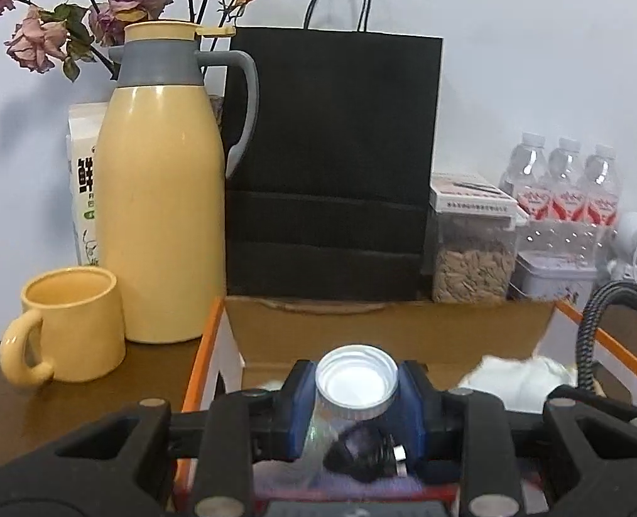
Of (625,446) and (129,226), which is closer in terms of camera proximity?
(625,446)

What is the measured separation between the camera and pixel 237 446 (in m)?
0.081

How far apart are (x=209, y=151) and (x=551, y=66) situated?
1.668ft

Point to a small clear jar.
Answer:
(353, 406)

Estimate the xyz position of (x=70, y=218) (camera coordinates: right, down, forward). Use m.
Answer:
(-0.413, -0.066, 0.701)

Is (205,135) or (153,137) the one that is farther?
(205,135)

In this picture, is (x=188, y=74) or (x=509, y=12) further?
(x=509, y=12)

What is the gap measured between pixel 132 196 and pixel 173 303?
0.111 meters

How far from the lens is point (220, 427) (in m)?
0.088

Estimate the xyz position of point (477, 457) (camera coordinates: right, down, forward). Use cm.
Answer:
(2.7, 3.5, 7.4)

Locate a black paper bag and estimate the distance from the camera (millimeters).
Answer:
(331, 165), 550 millimeters

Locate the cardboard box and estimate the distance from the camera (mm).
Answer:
(394,334), 420 mm

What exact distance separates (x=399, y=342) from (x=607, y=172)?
459 mm

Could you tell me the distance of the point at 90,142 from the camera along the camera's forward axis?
1.573ft

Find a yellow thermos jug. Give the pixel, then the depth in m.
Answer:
(161, 215), 0.420 m

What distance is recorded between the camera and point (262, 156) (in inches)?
21.80

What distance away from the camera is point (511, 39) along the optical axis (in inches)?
23.04

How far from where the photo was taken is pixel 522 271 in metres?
0.582

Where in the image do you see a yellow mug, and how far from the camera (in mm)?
(70,325), 359 mm

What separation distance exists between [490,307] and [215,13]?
512 mm

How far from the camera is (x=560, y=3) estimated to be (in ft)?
1.835

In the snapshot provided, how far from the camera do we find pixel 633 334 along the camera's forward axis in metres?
0.506
